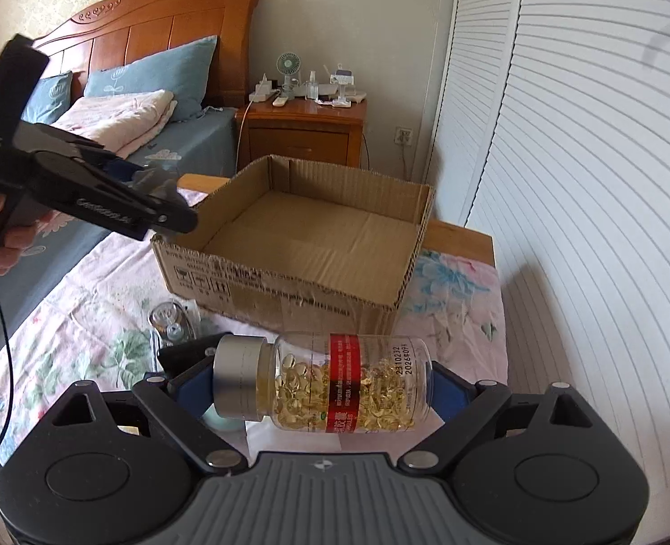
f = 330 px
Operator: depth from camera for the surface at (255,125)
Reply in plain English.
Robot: The surface at (255,125) sits about 1.127 m away.
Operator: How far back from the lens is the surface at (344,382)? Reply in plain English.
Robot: 0.118 m or so.
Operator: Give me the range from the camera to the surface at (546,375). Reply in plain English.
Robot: That's 0.394 m.
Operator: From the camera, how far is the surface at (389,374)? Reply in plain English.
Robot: Roughly 0.120 m.
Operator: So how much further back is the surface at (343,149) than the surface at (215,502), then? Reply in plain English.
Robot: About 1.135 m.
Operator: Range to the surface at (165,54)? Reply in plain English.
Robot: It's about 1.018 m away.
